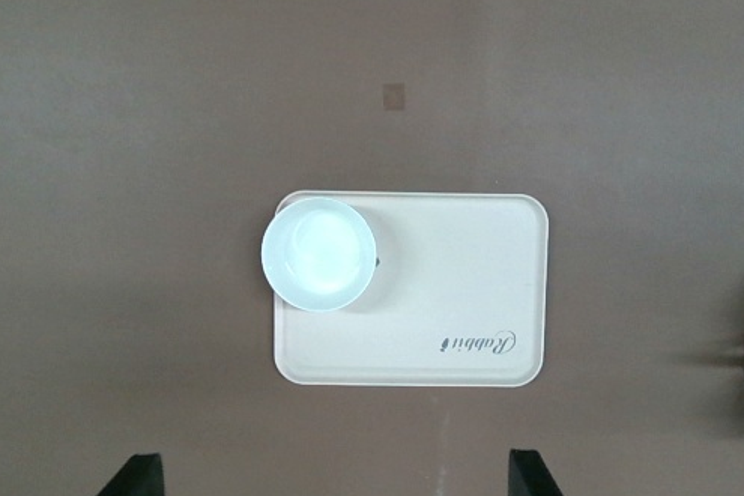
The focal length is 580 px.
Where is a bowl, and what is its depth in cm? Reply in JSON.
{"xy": [319, 254], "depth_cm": 64.2}
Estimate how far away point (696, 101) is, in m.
0.650
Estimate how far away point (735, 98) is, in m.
0.650
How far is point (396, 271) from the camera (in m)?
0.661
